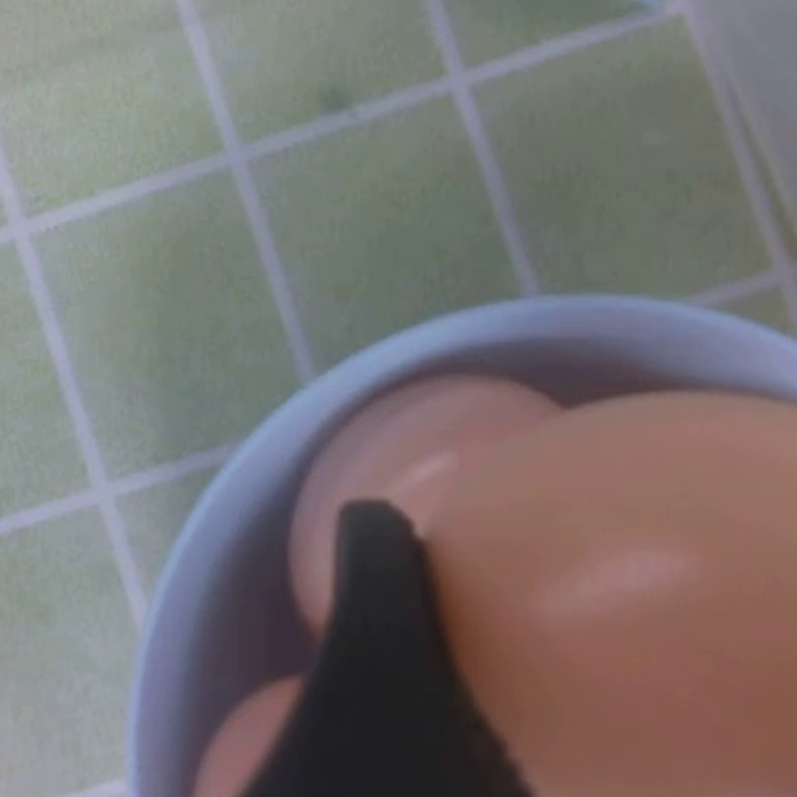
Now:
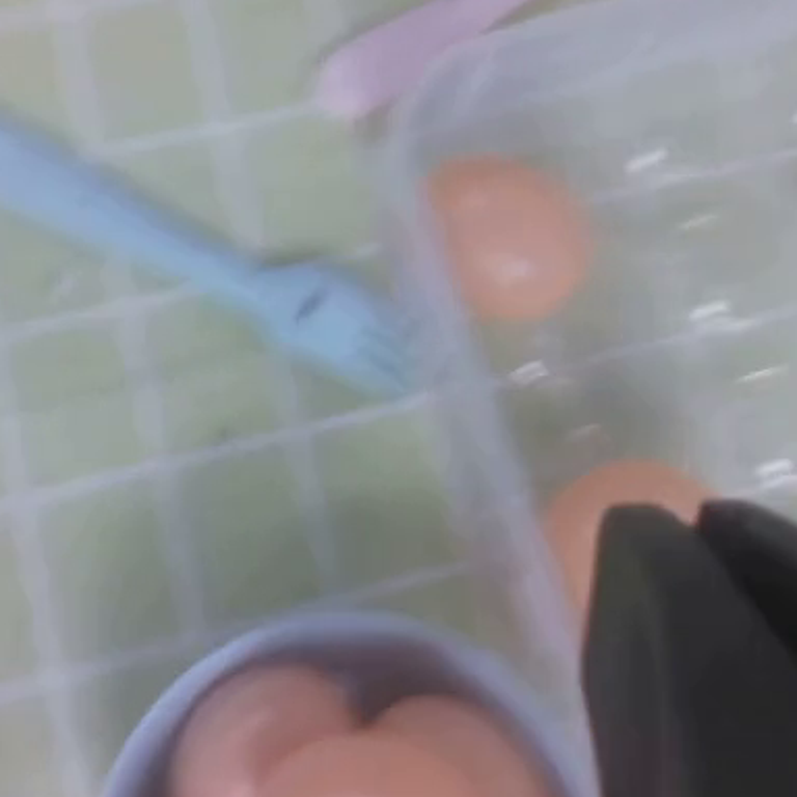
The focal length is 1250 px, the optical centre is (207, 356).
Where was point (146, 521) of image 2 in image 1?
[218, 251]
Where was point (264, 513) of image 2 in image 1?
[409, 221]
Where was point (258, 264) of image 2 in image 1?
out of view
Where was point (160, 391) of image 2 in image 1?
[223, 35]
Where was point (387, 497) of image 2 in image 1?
[615, 174]
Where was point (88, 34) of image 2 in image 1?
out of view
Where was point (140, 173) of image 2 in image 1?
out of view
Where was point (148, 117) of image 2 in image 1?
out of view
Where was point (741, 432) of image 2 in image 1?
out of view
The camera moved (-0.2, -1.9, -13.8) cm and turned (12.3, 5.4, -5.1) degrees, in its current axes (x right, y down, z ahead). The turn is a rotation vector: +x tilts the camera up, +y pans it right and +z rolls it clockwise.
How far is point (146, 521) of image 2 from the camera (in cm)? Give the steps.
In image 1: (218, 251)
Lens distortion: small
With the camera's turn undone = (218, 251) rotated by (-12.3, -5.4, 5.1) degrees = (97, 517)
Parallax in x = 97 - 146 = -49 px
Pixels from centre = 97 - 207 = -110 px
Depth = (focal length * move right - pixels from centre * move ahead) / parallax = (1250 * (-0.2) - (-110) * (-13.8)) / (-49) = (-250 - 1518) / (-49) = -1768 / (-49) = 36.1 cm
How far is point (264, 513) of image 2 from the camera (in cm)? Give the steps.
In image 1: (409, 221)
Lens distortion: small
With the camera's turn undone = (409, 221) rotated by (-12.3, -5.4, 5.1) degrees = (289, 503)
Parallax in x = 289 - 264 = 25 px
Pixels from centre = 289 - 207 = 82 px
Depth = (focal length * move right - pixels from centre * move ahead) / parallax = (1250 * (-0.2) - 82 * (-13.8)) / 25 = (-250 - (-1131.6)) / 25 = 881.6 / 25 = 35.3 cm
